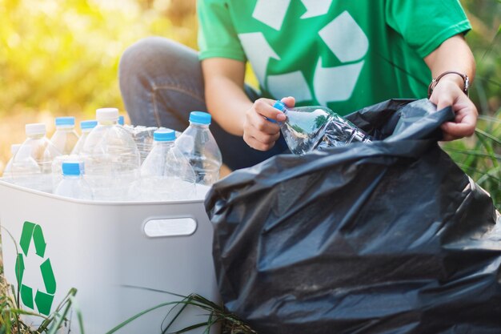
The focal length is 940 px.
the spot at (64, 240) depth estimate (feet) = 4.9
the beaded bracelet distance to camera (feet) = 5.0
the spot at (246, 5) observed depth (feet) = 6.2
